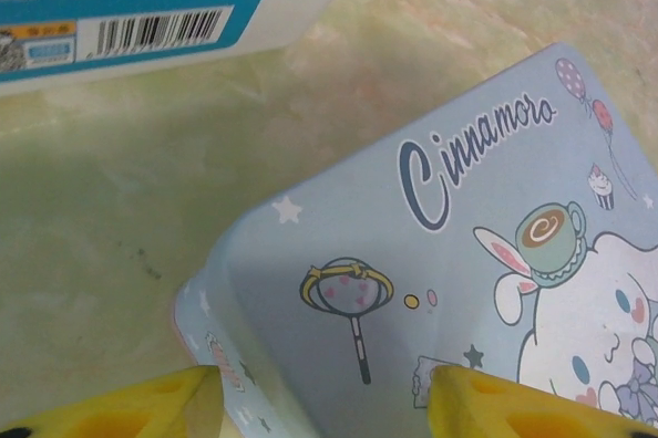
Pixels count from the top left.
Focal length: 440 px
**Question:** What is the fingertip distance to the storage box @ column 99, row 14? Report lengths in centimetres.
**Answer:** roughly 10.6 cm

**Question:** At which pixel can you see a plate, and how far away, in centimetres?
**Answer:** not in this picture

